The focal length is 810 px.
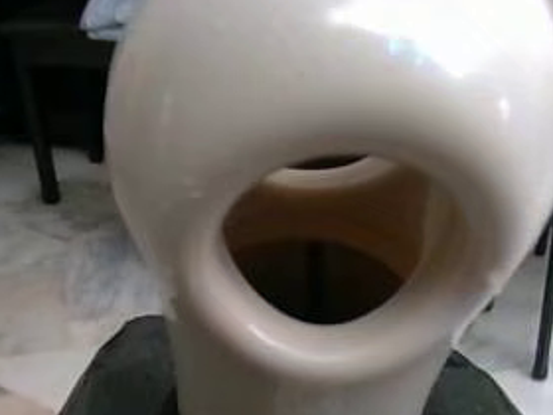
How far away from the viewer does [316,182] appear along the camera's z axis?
0.218ft

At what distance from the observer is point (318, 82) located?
6.7 cm

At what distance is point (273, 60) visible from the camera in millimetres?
67

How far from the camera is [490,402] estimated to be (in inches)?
3.11

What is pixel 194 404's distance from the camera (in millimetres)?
64

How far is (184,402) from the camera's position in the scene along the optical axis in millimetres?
66

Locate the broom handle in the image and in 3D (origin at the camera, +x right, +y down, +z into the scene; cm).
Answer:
(313, 414), at (0.3, 1.6, 6.1)
